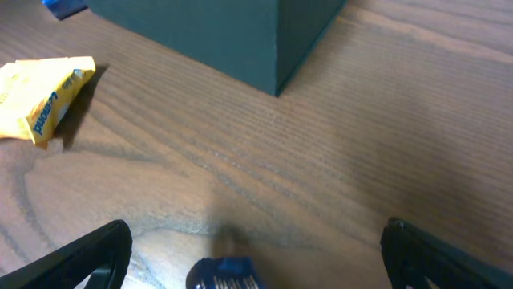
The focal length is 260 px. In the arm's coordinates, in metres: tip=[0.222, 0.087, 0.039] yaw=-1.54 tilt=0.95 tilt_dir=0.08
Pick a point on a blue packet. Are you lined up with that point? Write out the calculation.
Blue packet: pixel (228, 273)
Where the gripper would land, going straight down: (260, 255)
Gap right in the image ≈ -0.014 m
Gap up in the image ≈ -0.010 m
Image right, in the arm's axes = (cos(yaw), sin(yaw)) = (cos(-1.54), sin(-1.54)) = (0.031, -1.000)
Image up, in the arm's axes = (-sin(yaw), cos(yaw)) = (1.000, 0.031)
Move = gap right × image right + gap up × image up = -0.014 × (0.031, -1.000) + (-0.010) × (1.000, 0.031) = (-0.010, 0.014) m
New position = tip + move = (0.222, 0.087) + (-0.010, 0.014) = (0.212, 0.101) m
Distance to move = √((-0.010)² + 0.014²) = 0.017 m
Lined up (within 0.02 m)? 0.017 < 0.02, so yes
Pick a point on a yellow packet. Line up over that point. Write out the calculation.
Yellow packet: pixel (42, 83)
Where the gripper would land, going straight down: (260, 255)
Gap right in the image ≈ -0.148 m
Gap up in the image ≈ 0.105 m
Image right, in the arm's axes = (cos(yaw), sin(yaw)) = (cos(-1.54), sin(-1.54)) = (0.031, -1.000)
Image up, in the arm's axes = (-sin(yaw), cos(yaw)) = (1.000, 0.031)
Move = gap right × image right + gap up × image up = -0.148 × (0.031, -1.000) + 0.105 × (1.000, 0.031) = (0.100, 0.151) m
New position = tip + move = (0.222, 0.087) + (0.100, 0.151) = (0.322, 0.238) m
Distance to move = √(0.100² + 0.151²) = 0.181 m
Already lined up (within 0.02 m)? 0.181 ≥ 0.02, so no
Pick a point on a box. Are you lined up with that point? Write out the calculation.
Box: pixel (252, 37)
Where the gripper would land, going straight down: (260, 255)
Gap right in the image ≈ -0.003 m
Gap up in the image ≈ 0.112 m
Image right, in the arm's axes = (cos(yaw), sin(yaw)) = (cos(-1.54), sin(-1.54)) = (0.031, -1.000)
Image up, in the arm's axes = (-sin(yaw), cos(yaw)) = (1.000, 0.031)
Move = gap right × image right + gap up × image up = -0.003 × (0.031, -1.000) + 0.112 × (1.000, 0.031) = (0.112, 0.006) m
New position = tip + move = (0.222, 0.087) + (0.112, 0.006) = (0.334, 0.093) m
Distance to move = √(0.112² + 0.006²) = 0.112 m
Lined up (within 0.02 m)? 0.112 ≥ 0.02, so no
